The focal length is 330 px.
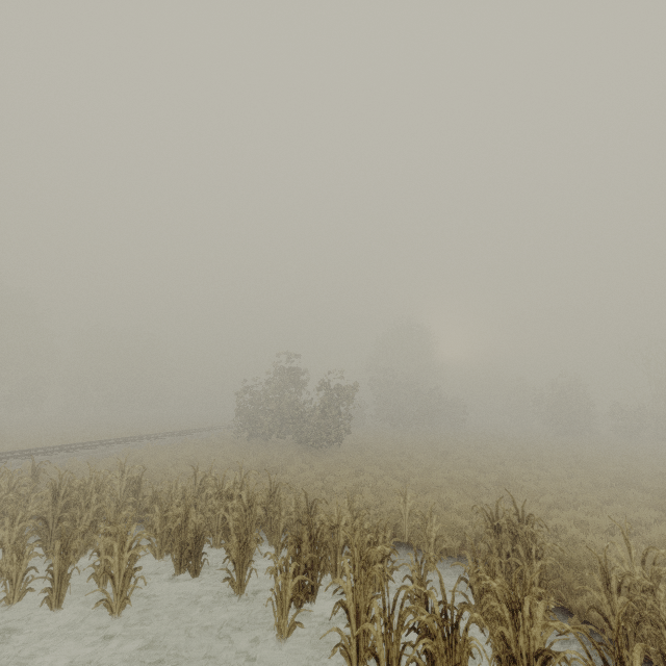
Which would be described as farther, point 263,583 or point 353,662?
point 263,583

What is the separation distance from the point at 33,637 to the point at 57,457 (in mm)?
15609

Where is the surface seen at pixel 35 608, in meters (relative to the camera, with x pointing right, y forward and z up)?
(-5.71, 6.40, -5.29)

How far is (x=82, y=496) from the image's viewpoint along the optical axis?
27.7 ft

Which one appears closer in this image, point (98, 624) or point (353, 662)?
point (353, 662)

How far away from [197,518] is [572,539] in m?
9.80

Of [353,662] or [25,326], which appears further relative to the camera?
[25,326]

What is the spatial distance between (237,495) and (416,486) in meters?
7.65

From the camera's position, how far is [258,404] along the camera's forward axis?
88.7ft

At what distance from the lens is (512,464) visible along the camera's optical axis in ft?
57.7

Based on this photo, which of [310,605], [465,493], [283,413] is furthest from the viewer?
[283,413]

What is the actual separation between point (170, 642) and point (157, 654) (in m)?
0.25

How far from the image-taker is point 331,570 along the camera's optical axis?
6.70 meters

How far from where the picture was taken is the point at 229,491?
30.3 ft

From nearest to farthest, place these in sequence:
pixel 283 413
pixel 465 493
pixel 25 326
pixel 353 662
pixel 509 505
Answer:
pixel 353 662 → pixel 509 505 → pixel 465 493 → pixel 283 413 → pixel 25 326

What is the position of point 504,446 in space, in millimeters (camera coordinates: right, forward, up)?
(12932, 25156, -8608)

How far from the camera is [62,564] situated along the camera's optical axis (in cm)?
623

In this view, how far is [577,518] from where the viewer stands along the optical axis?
9805 mm

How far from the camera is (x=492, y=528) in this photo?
6797 millimetres

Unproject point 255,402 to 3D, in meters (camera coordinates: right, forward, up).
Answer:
(-6.35, 27.28, -5.67)

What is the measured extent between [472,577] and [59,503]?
9.39m
